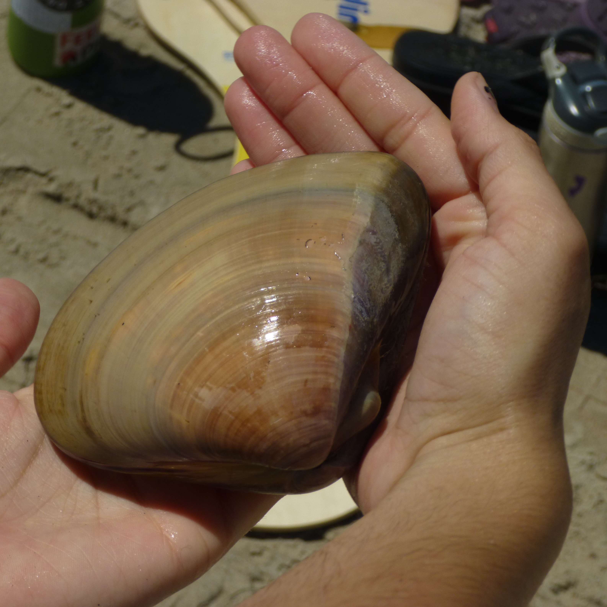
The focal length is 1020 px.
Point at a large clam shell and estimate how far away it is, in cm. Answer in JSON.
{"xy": [244, 328], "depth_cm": 30.4}
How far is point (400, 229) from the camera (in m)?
0.322
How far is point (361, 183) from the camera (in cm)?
32.5
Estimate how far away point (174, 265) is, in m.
0.322
